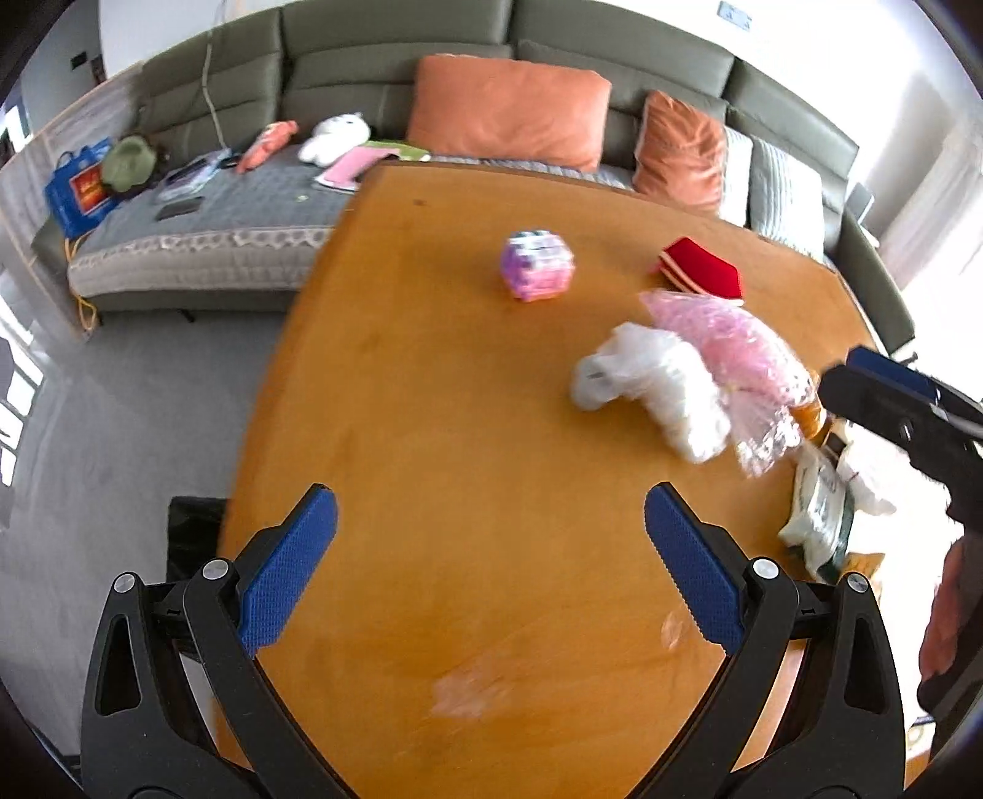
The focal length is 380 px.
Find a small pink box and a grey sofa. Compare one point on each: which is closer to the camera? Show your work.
Small pink box: at (536, 265), depth ≈ 25.6 cm
Grey sofa: at (369, 80), depth ≈ 81.2 cm
Depths: 25.6 < 81.2
Closer: small pink box
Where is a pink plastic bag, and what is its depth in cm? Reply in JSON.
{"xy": [732, 345], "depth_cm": 21.6}
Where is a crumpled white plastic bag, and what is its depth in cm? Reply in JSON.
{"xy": [658, 388], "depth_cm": 20.1}
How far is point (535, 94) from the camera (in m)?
0.787
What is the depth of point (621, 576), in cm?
19.2
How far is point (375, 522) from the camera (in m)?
0.193
